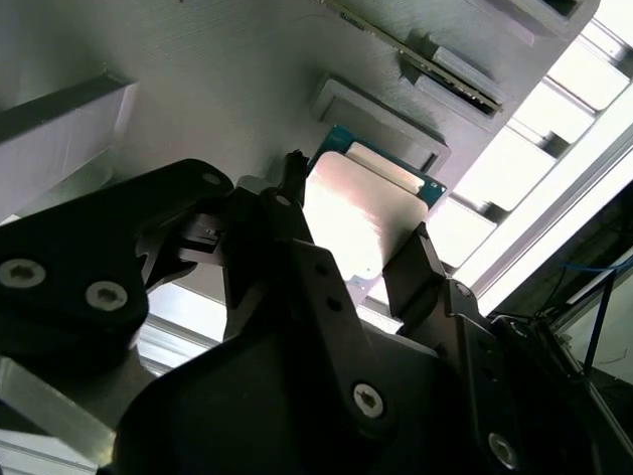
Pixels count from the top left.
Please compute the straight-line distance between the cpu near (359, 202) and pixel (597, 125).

0.116 meters

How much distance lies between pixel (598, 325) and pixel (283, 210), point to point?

1.128 meters

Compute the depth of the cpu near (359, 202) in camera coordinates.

0.139 meters

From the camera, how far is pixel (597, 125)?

0.169 meters

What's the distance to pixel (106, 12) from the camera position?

0.147 meters

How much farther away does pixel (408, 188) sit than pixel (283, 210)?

0.034 meters

